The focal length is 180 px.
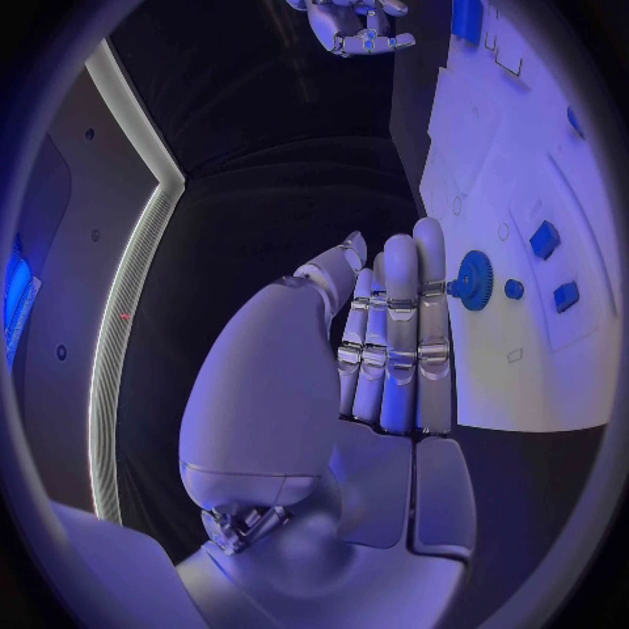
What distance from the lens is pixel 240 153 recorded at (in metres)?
1.06

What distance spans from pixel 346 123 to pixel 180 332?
1.33m

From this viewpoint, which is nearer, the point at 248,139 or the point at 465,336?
the point at 465,336

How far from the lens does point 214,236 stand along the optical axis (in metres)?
0.85

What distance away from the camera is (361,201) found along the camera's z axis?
728 mm

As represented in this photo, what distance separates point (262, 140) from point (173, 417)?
1446 mm

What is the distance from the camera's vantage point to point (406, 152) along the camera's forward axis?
37.2 cm

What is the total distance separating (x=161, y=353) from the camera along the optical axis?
725mm

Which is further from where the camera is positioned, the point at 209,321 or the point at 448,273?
the point at 209,321

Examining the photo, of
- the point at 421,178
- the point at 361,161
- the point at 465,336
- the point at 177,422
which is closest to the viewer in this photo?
the point at 465,336

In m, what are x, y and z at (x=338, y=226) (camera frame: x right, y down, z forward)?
(0.091, -0.297, 0.710)

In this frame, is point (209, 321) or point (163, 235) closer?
point (209, 321)

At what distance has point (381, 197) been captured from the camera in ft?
2.35

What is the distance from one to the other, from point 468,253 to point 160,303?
1.29 meters

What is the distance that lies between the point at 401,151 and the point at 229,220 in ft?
2.80

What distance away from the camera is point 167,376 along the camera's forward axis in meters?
0.69

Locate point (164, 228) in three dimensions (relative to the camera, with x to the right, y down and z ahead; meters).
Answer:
(-1.176, -0.531, 1.015)

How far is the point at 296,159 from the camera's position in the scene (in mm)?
894

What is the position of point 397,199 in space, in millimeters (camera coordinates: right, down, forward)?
(367, -418, 699)

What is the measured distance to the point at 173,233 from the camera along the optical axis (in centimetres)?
97.0

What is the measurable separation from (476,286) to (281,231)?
0.74 metres

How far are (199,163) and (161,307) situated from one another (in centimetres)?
106.3

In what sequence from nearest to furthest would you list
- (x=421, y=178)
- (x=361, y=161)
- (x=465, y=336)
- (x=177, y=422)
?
(x=465, y=336) < (x=421, y=178) < (x=177, y=422) < (x=361, y=161)
